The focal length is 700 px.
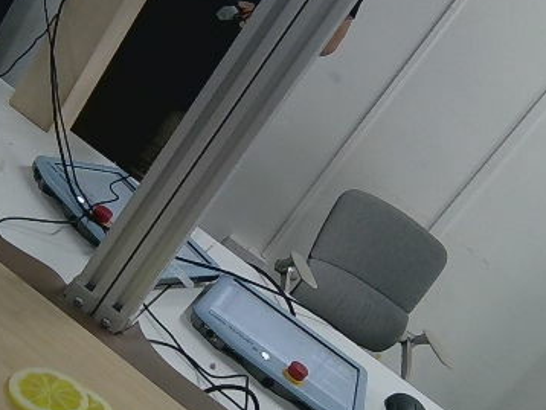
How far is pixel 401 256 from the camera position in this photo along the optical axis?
2195mm

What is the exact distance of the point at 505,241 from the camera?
249.8cm

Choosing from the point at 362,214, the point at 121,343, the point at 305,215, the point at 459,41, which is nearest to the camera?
the point at 121,343

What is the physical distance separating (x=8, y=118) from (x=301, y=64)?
820mm

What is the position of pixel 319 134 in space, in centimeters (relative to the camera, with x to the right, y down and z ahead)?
(16.2, -24.5, 251.7)

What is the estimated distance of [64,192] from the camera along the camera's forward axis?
1.05 meters

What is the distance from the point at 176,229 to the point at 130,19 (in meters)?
0.80

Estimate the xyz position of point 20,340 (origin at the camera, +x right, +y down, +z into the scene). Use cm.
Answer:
(-19.9, 10.7, 54.0)

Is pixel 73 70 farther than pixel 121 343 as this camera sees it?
Yes

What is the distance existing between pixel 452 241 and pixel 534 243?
274 mm

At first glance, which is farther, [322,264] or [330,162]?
[330,162]

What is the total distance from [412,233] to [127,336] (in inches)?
63.75

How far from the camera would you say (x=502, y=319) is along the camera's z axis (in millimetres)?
2558

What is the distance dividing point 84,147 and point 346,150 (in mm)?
1320

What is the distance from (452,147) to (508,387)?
0.92 metres

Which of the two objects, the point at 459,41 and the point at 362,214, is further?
the point at 459,41

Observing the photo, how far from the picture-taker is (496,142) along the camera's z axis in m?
2.43

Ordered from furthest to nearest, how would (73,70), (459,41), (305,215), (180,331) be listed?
(305,215)
(459,41)
(73,70)
(180,331)

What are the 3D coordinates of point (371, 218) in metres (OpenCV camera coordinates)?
(0.294, 0.042, 2.137)

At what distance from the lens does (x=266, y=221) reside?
261.3cm

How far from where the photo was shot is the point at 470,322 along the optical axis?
2.58 metres

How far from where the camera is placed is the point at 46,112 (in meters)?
1.28

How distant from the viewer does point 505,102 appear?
2403mm
